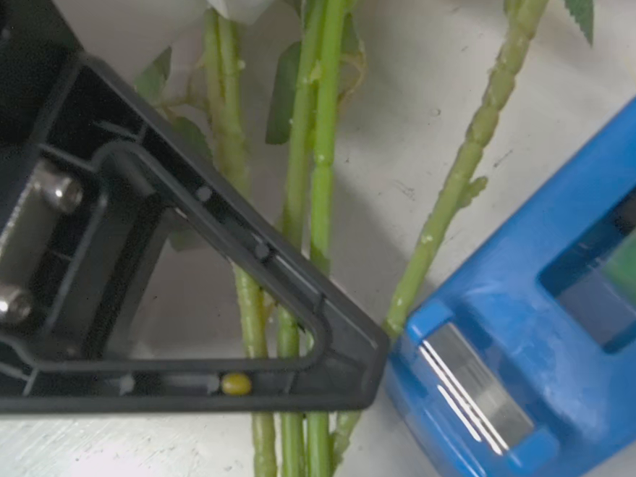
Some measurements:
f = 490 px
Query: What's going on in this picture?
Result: A black, triangular gripper part is seen over several green plant stems lying on a pale surface, with a glossy blue plastic object to the right.
Query: camera to the blue tape dispenser seen at (527, 386) longer than camera to the bunched stems seen at (299, 171)?
Result: Nope.
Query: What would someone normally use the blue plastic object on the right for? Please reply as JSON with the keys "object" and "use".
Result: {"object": "tape dispenser", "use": "holding a roll of sticky tape and cutting off pieces"}
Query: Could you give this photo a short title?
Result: Green Stems Beneath a Gripper
